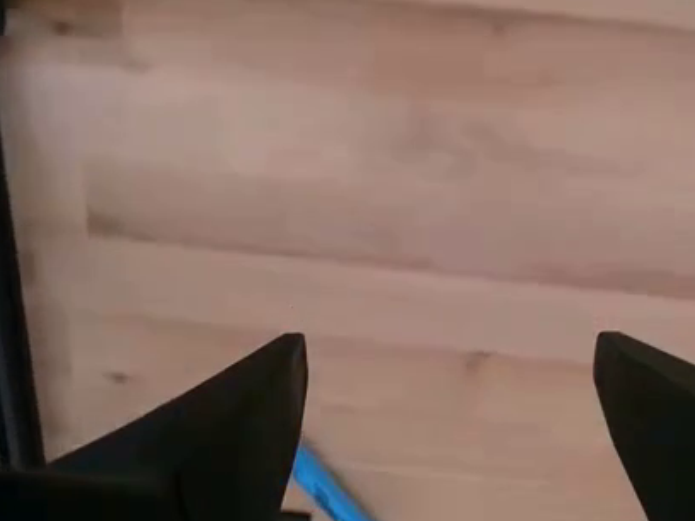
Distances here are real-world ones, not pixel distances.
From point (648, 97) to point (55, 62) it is 310 millimetres.
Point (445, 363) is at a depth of 336 millimetres.
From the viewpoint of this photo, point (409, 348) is 336 millimetres away.
